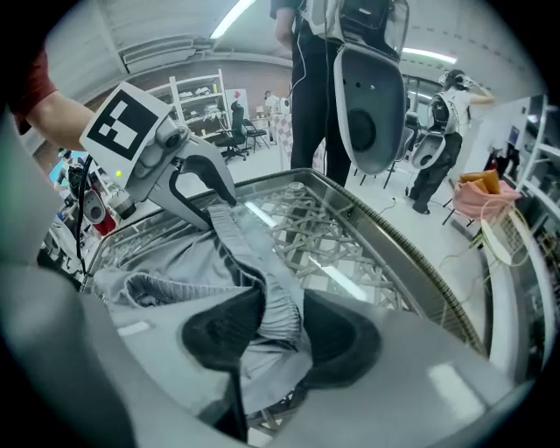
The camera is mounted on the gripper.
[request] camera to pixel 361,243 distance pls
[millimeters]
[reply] about 170 mm
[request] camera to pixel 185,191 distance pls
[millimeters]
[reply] about 1796 mm
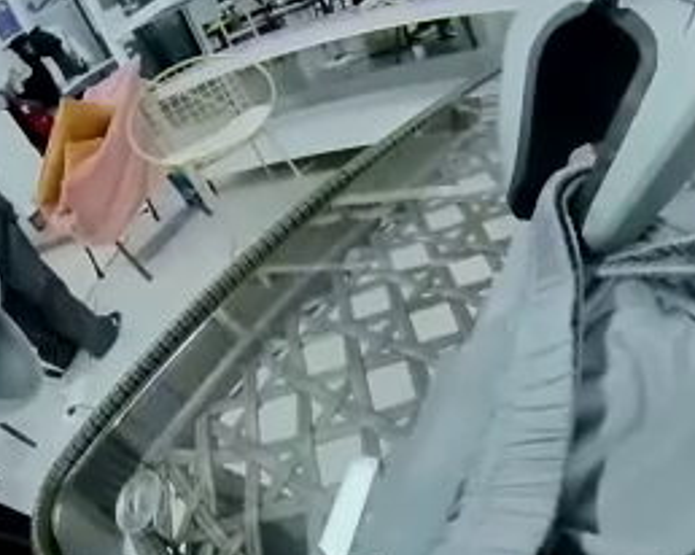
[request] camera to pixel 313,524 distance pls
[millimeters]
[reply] about 144 mm
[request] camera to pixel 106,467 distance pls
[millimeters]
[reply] about 205 mm
